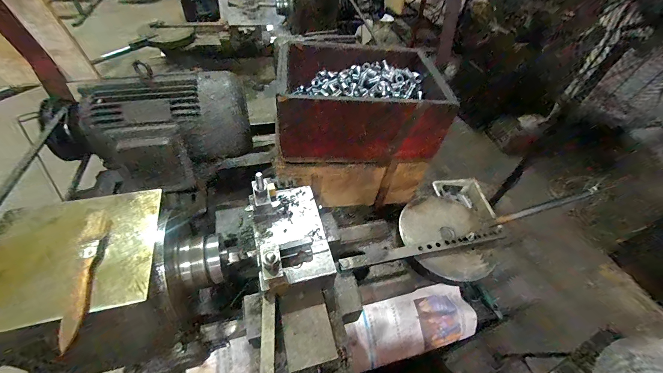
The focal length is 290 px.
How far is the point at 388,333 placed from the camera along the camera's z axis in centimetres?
54.3

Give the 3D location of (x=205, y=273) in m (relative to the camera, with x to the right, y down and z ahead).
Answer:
(-0.165, 0.114, 0.376)

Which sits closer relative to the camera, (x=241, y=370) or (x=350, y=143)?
(x=241, y=370)

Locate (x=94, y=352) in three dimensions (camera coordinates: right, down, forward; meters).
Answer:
(-0.379, 0.266, 0.459)

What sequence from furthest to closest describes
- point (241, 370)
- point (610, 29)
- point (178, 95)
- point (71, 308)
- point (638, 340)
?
point (638, 340), point (178, 95), point (241, 370), point (610, 29), point (71, 308)

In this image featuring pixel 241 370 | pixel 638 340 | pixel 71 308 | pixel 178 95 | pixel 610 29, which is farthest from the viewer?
pixel 638 340

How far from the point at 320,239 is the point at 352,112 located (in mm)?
247

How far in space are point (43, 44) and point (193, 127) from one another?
1.348 feet

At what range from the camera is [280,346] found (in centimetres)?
39.5

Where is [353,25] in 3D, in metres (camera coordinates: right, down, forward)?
(0.085, -0.615, 1.094)

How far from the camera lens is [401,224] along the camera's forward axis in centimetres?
56.7

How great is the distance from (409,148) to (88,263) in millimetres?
561

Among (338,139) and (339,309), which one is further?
(338,139)

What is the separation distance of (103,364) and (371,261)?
1.528 ft

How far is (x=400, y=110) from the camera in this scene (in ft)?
1.778

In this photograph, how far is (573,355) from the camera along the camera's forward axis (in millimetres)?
634

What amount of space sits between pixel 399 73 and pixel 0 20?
82.2 centimetres

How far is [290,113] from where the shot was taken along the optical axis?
0.531m

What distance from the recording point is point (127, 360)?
48.0cm

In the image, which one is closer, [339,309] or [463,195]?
[339,309]

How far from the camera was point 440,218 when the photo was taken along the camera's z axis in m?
0.586

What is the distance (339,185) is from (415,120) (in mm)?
227

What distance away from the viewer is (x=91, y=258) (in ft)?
1.016
